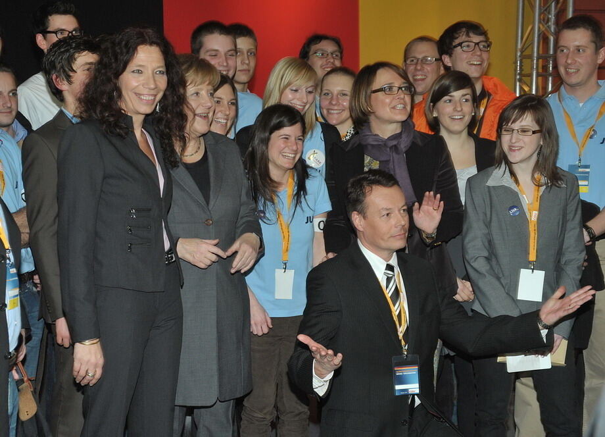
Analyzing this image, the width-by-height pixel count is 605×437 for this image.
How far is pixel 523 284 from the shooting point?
3.32 metres

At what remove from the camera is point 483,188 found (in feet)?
11.3

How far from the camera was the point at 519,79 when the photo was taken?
711 cm

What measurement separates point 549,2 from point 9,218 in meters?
5.92

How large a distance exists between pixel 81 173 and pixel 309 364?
1116mm

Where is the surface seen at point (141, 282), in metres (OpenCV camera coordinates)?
(-0.61, 0.24, 2.53)

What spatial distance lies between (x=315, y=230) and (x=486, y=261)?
0.92 meters

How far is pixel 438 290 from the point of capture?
9.84 feet

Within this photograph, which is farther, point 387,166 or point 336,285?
point 387,166

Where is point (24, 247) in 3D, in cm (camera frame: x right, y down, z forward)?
(-137, 14, 331)

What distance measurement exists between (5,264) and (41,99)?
6.78ft

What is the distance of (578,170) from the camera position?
3967mm

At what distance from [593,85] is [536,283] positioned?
153 cm

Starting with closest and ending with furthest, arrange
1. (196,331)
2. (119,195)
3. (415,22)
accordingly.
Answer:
(119,195)
(196,331)
(415,22)

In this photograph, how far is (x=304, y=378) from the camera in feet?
8.60

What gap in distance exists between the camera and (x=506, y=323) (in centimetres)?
283

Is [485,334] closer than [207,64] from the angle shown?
Yes

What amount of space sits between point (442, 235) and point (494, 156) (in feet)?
1.74

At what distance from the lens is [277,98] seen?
4.19 metres

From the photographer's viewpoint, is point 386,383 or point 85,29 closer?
point 386,383

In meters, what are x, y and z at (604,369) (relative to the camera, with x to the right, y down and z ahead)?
(1.74, 0.87, 3.89)

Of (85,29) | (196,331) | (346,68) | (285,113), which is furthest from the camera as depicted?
(85,29)

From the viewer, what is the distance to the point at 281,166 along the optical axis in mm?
3576
